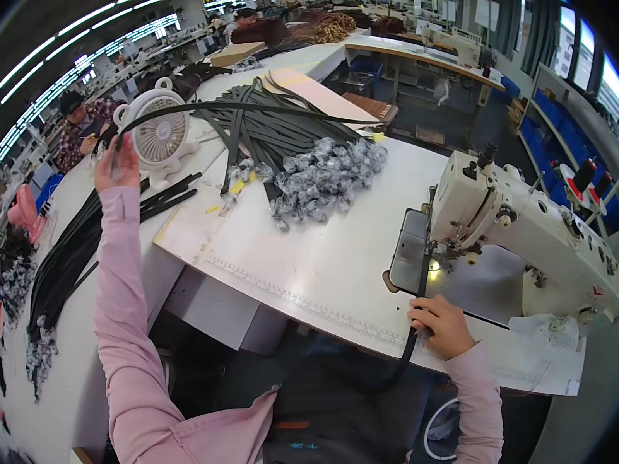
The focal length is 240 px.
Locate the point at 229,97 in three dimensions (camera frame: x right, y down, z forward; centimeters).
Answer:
(-30.8, -53.7, 78.6)

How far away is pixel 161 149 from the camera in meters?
0.511

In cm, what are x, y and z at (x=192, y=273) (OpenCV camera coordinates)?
(-38.1, 13.4, 69.7)

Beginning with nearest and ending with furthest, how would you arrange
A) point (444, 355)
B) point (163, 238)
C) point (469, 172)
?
point (469, 172), point (444, 355), point (163, 238)

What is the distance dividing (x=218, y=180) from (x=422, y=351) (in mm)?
578

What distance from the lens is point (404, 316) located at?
0.359m

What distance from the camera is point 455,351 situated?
28.6 centimetres

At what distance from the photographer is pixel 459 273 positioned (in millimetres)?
387

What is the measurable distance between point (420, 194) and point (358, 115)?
0.345 metres

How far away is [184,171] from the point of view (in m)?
0.600

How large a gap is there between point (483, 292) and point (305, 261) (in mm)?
379

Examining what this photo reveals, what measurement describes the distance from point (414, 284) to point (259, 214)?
0.335m

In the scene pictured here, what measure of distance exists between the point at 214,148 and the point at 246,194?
0.803 feet

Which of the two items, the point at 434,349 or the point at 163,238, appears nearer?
the point at 434,349

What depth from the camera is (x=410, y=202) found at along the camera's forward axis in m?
0.483

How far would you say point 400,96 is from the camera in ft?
5.952

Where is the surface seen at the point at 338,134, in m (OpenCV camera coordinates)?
(0.069, -0.231, 0.528)

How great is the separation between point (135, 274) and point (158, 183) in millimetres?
380

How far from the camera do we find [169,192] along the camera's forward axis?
0.541 m

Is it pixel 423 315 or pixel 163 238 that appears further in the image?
pixel 163 238

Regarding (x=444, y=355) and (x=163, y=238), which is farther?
(x=163, y=238)

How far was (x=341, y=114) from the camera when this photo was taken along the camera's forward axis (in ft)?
2.190

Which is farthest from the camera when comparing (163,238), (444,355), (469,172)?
(163,238)
